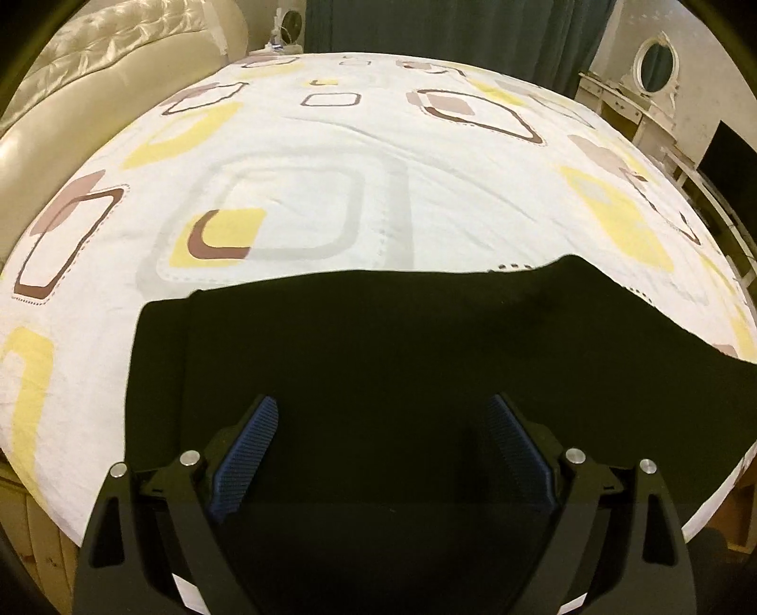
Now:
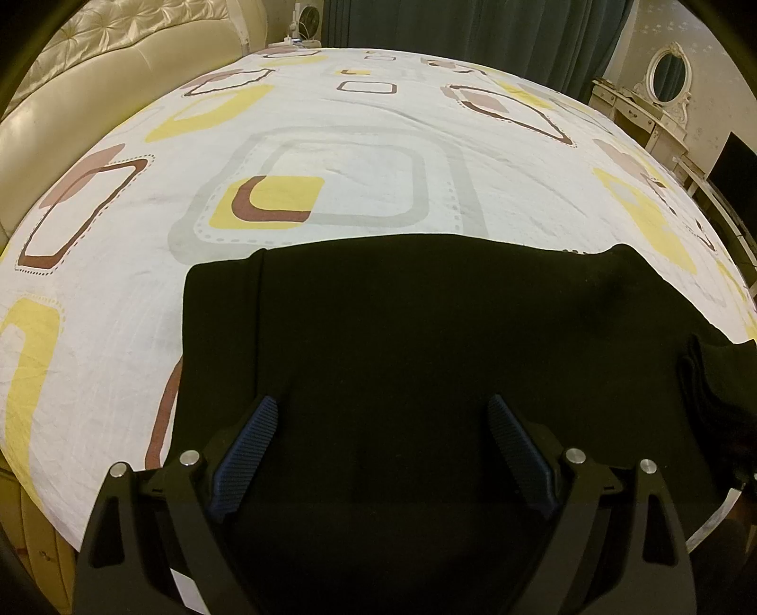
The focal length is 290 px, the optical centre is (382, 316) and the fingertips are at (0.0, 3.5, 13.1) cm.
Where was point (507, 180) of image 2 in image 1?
[450, 192]
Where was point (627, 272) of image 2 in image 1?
[571, 285]
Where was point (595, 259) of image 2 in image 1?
[525, 276]
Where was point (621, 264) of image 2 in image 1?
[562, 278]
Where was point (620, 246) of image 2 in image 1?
[567, 257]
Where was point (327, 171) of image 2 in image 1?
[270, 202]
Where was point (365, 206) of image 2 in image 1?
[297, 238]
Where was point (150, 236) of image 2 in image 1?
[122, 273]
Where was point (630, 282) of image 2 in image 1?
[574, 295]
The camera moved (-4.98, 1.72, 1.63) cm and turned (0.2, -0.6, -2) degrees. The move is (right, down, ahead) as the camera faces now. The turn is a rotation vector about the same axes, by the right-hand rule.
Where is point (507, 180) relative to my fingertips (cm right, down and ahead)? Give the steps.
Match in image 1: (450, 192)
Lens distortion: too large to triangulate
Depth ≈ 24.4 cm
Right of the camera ≈ 12.3 cm
Down from the camera ≈ -13.4 cm
From the fingertips = (right, down, depth) - fingertips = (12.3, -13.4, 24.4) - (0.0, 3.5, 13.1) = (12.3, -16.9, 11.3) cm
Would the fingertips close on that exact spot? no
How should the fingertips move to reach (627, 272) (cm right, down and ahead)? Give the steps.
Match in image 1: (571, 285)
Lens distortion: too large to triangulate
Depth ≈ 15.9 cm
Right of the camera ≈ 18.6 cm
Down from the camera ≈ -3.3 cm
From the fingertips = (right, down, depth) - fingertips = (18.6, -3.3, 15.9) - (0.0, 3.5, 13.1) = (18.6, -6.8, 2.8) cm
Would the fingertips close on that exact spot? no
